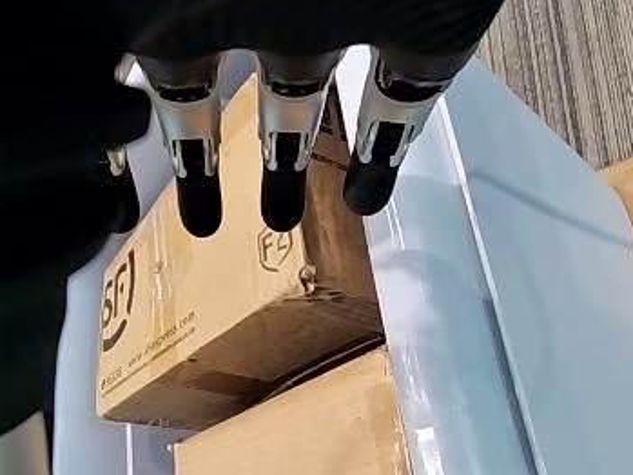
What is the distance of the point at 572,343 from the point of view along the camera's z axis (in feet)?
0.928

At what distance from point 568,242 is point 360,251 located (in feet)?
0.384

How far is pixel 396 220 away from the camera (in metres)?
0.171

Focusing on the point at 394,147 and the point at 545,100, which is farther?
the point at 545,100

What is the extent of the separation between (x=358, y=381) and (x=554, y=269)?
114 millimetres

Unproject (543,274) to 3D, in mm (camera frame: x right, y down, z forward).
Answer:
(108, 19, 289)

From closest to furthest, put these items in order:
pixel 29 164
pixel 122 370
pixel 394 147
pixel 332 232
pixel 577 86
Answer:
1. pixel 29 164
2. pixel 394 147
3. pixel 332 232
4. pixel 122 370
5. pixel 577 86

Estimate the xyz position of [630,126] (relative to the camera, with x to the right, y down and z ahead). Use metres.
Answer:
(0.308, -0.105, 0.627)

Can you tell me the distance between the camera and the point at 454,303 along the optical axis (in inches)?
6.22

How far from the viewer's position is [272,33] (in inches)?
3.12

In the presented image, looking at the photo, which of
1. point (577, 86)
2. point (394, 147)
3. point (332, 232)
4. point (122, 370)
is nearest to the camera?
point (394, 147)

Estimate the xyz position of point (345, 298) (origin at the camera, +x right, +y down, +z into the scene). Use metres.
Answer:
(0.014, 0.030, 0.283)

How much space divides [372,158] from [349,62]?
7.2 cm

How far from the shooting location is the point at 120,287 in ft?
1.517

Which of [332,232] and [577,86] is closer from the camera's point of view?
[332,232]

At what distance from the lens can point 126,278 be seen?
45.4 centimetres

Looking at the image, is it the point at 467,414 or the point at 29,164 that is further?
the point at 467,414

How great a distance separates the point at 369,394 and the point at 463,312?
0.121 m

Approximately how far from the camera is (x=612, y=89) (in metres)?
0.650

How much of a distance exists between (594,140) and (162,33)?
65.7 cm

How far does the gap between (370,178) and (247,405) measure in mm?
312

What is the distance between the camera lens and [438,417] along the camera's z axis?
0.478ft

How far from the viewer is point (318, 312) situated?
0.958 ft
